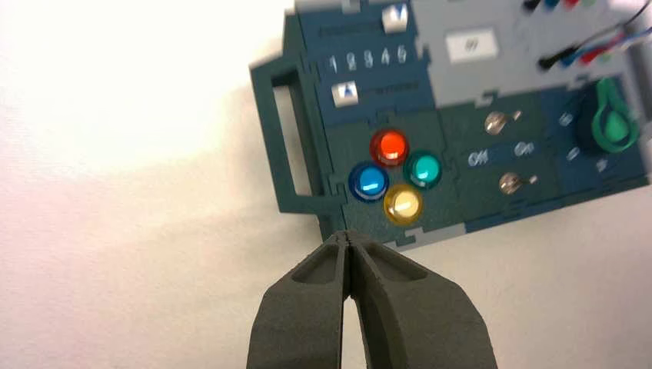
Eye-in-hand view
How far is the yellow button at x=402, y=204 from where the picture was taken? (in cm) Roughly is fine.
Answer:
26 cm
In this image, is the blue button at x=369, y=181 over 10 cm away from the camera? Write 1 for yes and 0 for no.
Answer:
1
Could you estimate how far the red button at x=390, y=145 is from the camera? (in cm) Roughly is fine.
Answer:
27 cm
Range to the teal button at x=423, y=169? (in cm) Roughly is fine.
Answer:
27 cm
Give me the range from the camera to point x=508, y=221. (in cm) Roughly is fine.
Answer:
29 cm
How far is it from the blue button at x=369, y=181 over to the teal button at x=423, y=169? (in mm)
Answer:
46 mm
